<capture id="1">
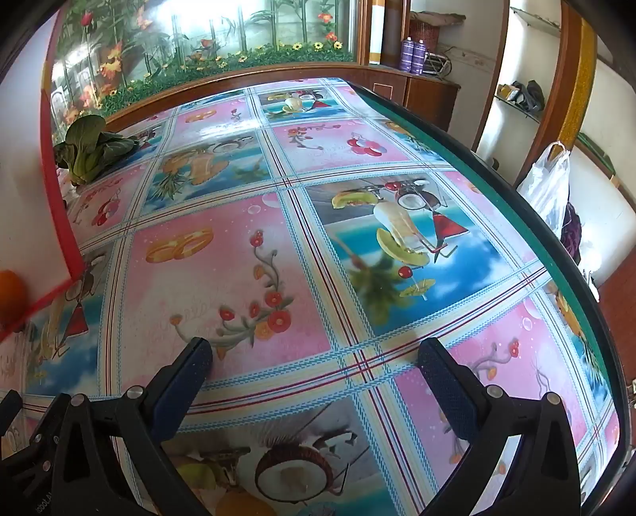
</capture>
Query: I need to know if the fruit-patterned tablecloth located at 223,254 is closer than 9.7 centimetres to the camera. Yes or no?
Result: No
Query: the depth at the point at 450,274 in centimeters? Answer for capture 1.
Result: 13.8 centimetres
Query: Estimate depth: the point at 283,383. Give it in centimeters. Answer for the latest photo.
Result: 10.2 centimetres
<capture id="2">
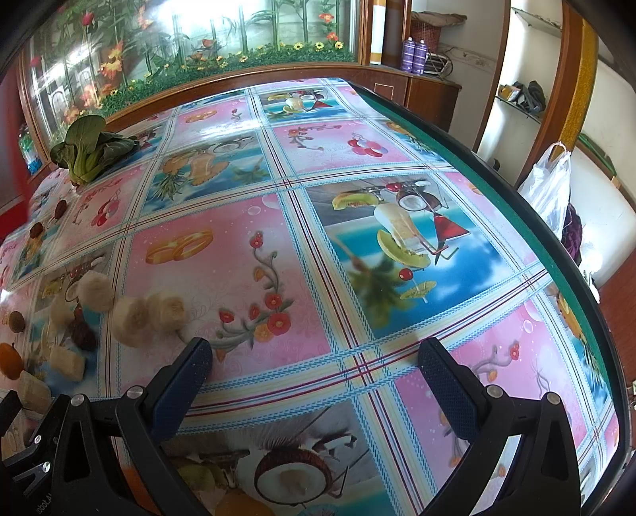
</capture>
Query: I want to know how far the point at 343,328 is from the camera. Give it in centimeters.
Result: 11.9 centimetres
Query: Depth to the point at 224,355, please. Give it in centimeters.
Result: 10.9 centimetres
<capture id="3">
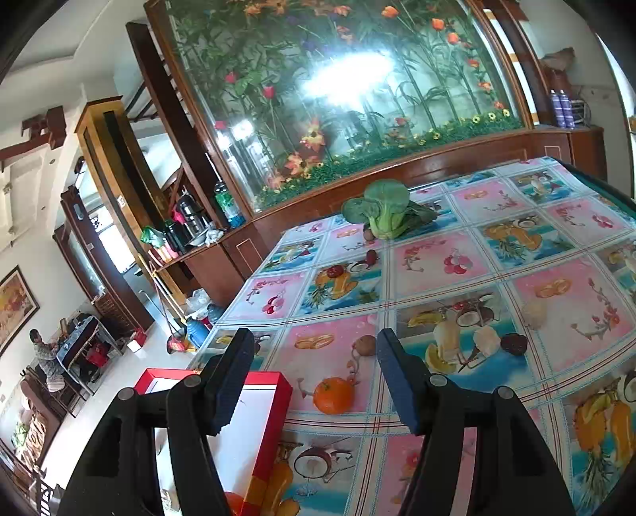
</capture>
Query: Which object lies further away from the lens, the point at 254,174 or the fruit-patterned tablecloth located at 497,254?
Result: The point at 254,174
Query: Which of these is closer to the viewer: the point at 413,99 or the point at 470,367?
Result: The point at 470,367
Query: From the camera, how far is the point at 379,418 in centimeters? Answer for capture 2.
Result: 9.2 centimetres
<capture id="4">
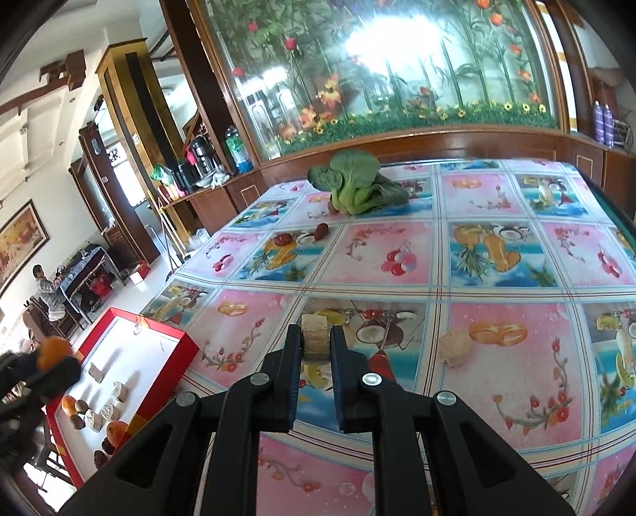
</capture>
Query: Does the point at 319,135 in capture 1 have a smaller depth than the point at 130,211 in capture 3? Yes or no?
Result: Yes
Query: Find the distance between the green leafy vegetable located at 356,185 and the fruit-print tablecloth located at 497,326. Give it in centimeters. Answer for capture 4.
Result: 27.5 centimetres
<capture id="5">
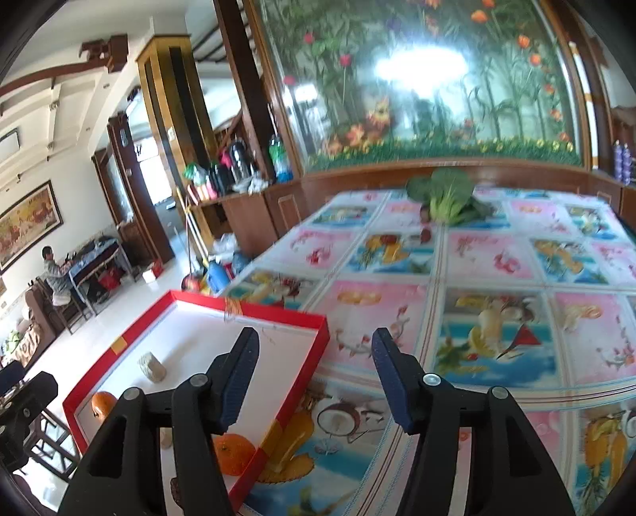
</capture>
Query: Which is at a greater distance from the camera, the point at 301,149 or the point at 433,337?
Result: The point at 301,149
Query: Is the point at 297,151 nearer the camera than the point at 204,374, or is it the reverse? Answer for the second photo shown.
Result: The point at 204,374
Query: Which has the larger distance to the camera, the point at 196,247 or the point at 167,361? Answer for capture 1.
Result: The point at 196,247
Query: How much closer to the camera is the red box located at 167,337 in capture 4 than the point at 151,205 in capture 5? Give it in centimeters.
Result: 259.5 centimetres
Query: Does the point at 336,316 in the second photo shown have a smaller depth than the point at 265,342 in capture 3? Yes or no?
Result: Yes
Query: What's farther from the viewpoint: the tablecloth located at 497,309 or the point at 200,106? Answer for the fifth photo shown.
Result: The point at 200,106
